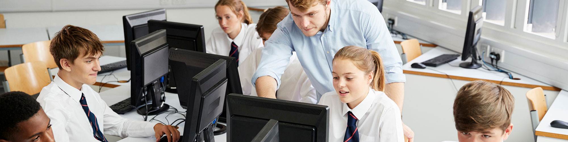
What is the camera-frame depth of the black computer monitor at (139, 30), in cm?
256.4
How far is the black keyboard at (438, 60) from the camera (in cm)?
333.4
